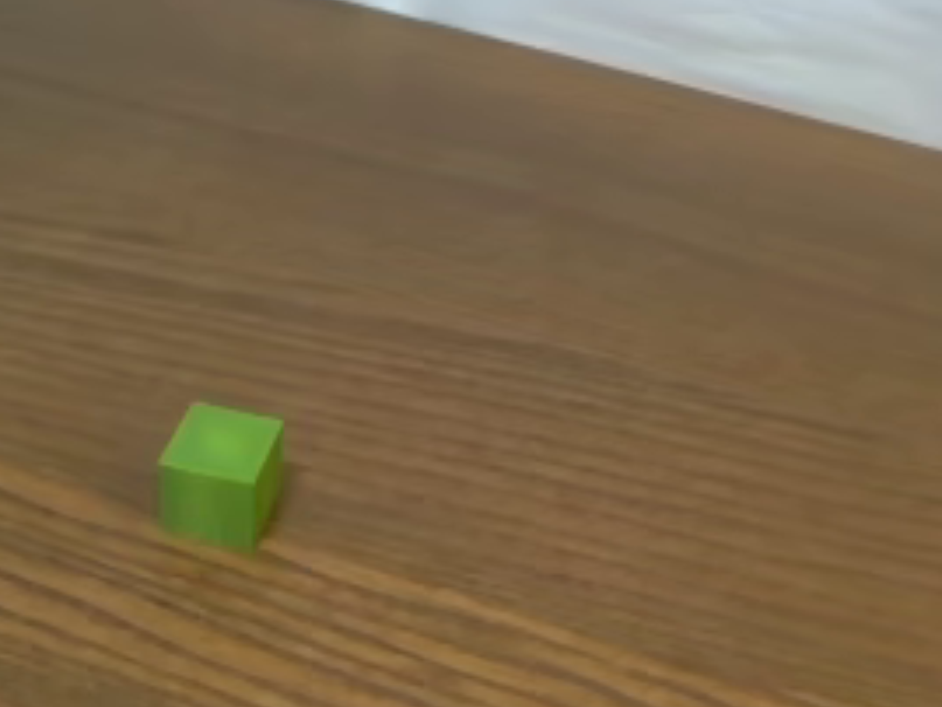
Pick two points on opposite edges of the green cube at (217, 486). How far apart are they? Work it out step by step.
Physical size ~ 3.6 cm
Edge pixels: (205, 541), (235, 411)
Size in the image = sqrt((235 - 205)**2 + (541 - 411)**2) = 133 px
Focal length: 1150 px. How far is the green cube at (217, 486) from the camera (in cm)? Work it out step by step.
Distance from the camera = focal length * physical size / size in the image = 1150 * 3.6 / 133 = 31.1 cm
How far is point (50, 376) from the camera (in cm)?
35.7
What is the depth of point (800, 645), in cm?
31.7
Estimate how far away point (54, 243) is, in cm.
41.5
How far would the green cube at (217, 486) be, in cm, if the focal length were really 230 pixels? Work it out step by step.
Distance from the camera = focal length * physical size / size in the image = 230 * 3.6 / 133 = 6.2 cm
